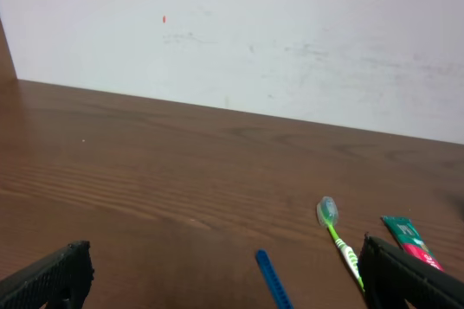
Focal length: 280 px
**Which direction in the camera image, right or left, would you advise sending the gripper so it ends up nearer the toothpaste at (400, 225)?**
Right

**Along the image's horizontal, which way should someone push the toothbrush at (326, 209) to move it toward the toothpaste at (400, 225), right or left?**
Right

**Pulling the toothbrush at (326, 209) toward the side edge of the photo it's farthest from: right or left?**
Left

